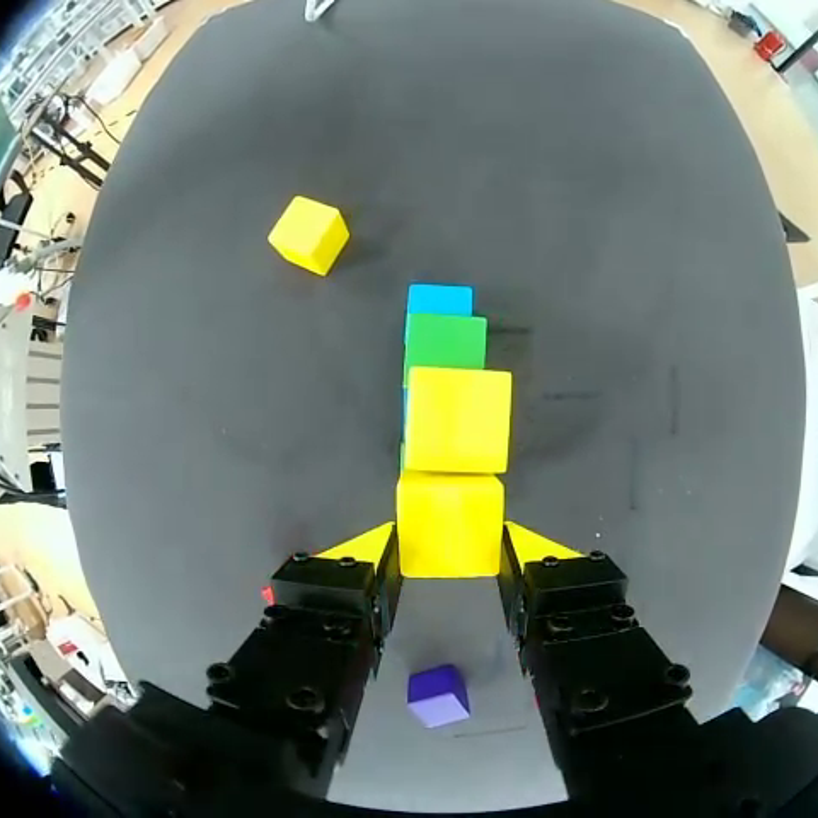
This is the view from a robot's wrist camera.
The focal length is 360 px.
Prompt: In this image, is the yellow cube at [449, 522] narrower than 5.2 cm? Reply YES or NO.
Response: YES

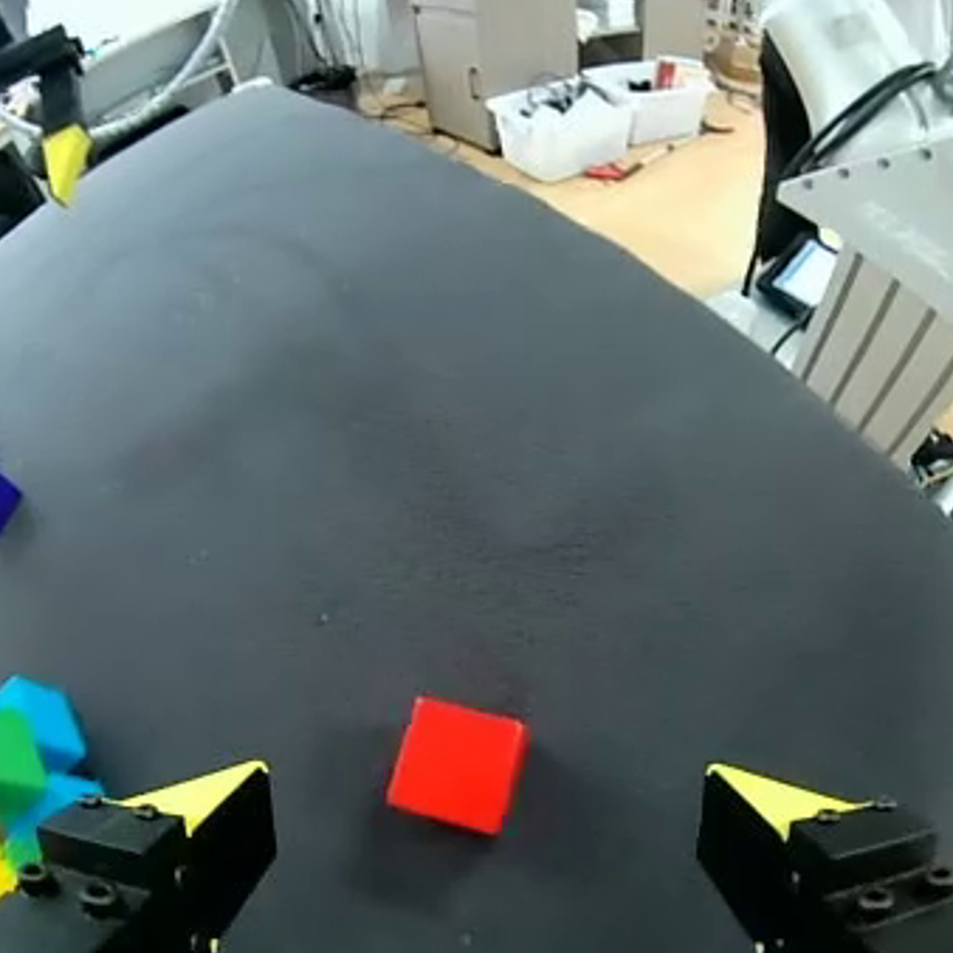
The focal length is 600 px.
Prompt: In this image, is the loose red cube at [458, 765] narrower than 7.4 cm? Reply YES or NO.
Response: YES

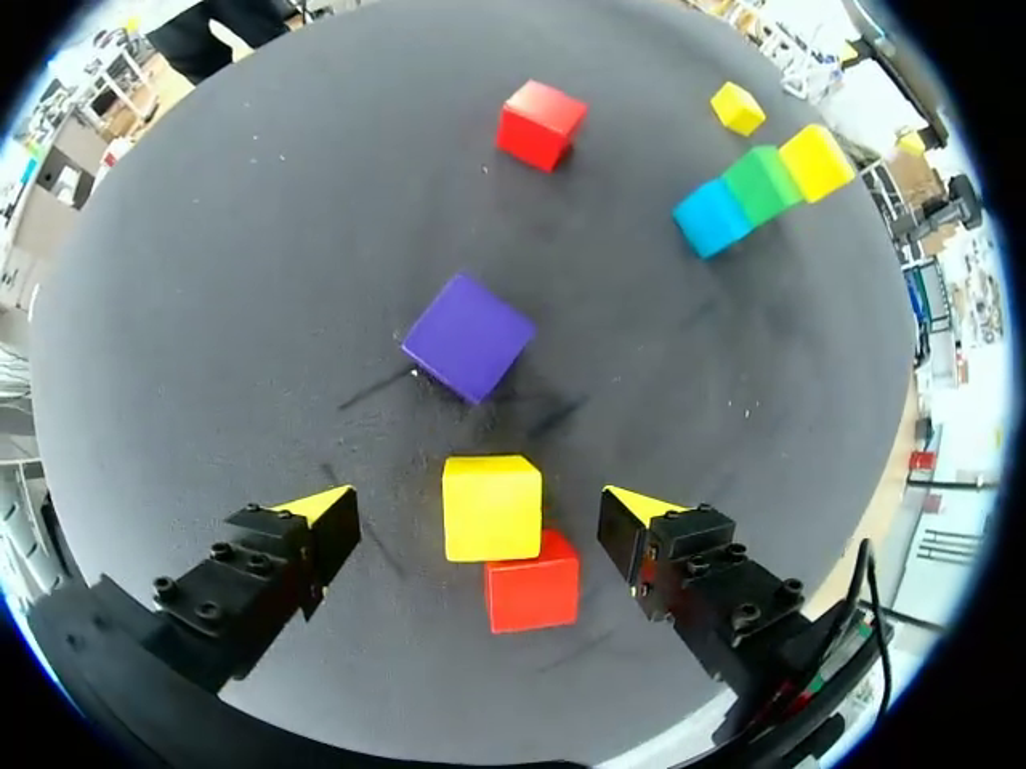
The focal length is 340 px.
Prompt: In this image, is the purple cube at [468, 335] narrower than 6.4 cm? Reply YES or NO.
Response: YES

